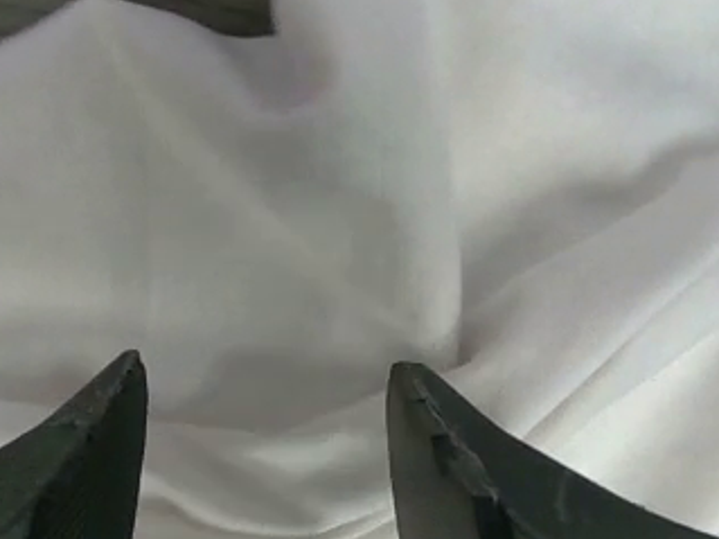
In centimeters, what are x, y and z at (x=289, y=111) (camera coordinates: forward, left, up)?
(15.1, 1.2, 2.7)

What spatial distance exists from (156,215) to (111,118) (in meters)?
0.019

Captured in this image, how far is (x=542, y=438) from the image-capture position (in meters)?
0.176

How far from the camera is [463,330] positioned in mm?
173

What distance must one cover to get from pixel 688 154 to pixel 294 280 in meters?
0.081

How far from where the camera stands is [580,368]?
6.60 inches

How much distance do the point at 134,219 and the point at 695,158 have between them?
0.109 m

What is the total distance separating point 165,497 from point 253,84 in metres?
0.077

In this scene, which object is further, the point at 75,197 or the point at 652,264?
the point at 652,264

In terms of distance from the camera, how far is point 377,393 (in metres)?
0.173

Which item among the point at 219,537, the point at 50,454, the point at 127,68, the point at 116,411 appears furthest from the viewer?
the point at 219,537

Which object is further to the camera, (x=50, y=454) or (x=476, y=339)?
(x=476, y=339)

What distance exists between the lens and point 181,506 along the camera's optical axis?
16.3 centimetres

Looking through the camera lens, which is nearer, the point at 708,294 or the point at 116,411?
the point at 116,411

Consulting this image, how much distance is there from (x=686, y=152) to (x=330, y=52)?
7.6 centimetres

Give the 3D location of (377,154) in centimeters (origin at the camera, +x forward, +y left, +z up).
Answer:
(15.5, -0.3, 2.0)

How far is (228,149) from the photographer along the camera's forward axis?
0.152 m

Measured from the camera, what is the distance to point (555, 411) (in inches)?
6.91

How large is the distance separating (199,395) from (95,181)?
4.6 centimetres

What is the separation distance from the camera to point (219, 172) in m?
0.154

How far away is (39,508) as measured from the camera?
0.082 m

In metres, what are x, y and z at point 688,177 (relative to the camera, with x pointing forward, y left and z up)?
(0.177, -0.064, 0.018)

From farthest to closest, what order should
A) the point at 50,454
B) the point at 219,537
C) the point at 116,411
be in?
the point at 219,537 → the point at 116,411 → the point at 50,454
